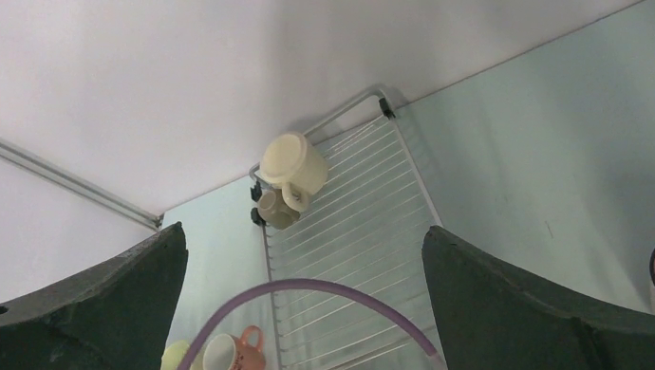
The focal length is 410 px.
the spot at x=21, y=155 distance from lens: 86.0 centimetres
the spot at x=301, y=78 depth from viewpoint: 73.7 centimetres
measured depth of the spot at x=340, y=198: 77.0 centimetres
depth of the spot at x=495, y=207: 60.0 centimetres
